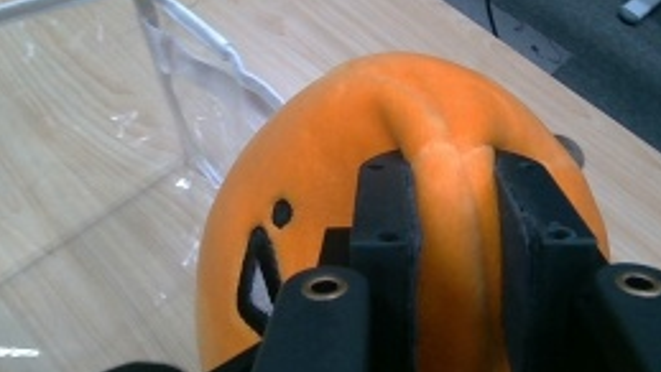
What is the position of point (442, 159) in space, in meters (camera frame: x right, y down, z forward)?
(0.019, -0.004, 0.091)

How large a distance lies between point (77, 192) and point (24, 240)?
2.03 inches

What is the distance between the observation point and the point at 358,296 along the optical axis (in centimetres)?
6.6

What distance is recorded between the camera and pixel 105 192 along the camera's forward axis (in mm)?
481

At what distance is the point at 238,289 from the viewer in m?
0.16

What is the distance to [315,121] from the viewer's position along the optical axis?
12.9 centimetres

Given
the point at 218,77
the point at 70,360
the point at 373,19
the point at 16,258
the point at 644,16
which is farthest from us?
the point at 644,16

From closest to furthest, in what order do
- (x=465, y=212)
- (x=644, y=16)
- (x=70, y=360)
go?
(x=465, y=212) < (x=70, y=360) < (x=644, y=16)

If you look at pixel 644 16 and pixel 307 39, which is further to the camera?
pixel 644 16

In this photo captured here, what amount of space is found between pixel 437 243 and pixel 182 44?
0.942ft

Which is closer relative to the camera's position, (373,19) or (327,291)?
(327,291)

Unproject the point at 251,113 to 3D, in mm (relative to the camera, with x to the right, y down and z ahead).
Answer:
(-47, -45, 345)

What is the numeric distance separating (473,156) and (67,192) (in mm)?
453

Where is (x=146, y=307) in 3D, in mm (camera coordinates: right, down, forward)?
(-133, 89, 433)

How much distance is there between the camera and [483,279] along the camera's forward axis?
86 mm

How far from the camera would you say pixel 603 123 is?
1.809 ft

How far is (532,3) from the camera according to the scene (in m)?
1.63

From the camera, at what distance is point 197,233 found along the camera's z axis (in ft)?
1.53

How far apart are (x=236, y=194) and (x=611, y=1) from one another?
6.128 ft

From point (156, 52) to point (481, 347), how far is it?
0.31 m

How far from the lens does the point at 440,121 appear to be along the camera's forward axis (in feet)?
0.32

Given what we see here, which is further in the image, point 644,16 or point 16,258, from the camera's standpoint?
point 644,16

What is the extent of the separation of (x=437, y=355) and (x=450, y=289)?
0.01m
